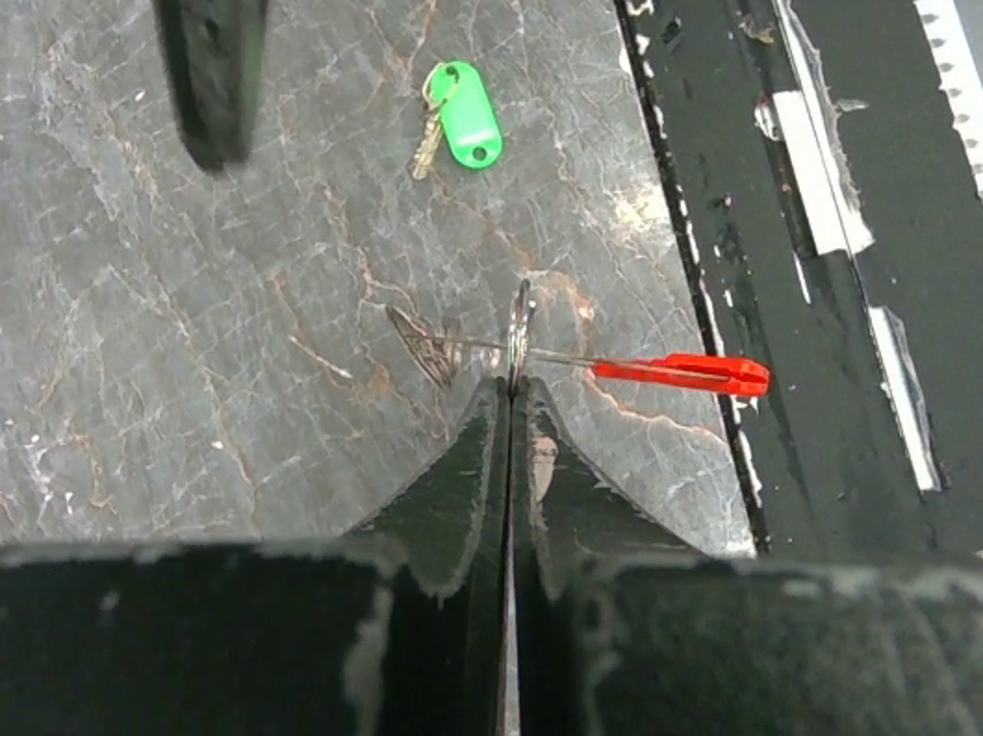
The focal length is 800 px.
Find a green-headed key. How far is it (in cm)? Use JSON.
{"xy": [459, 95], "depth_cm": 34.3}
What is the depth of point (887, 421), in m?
0.307
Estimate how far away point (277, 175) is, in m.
0.361
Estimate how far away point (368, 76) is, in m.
0.360
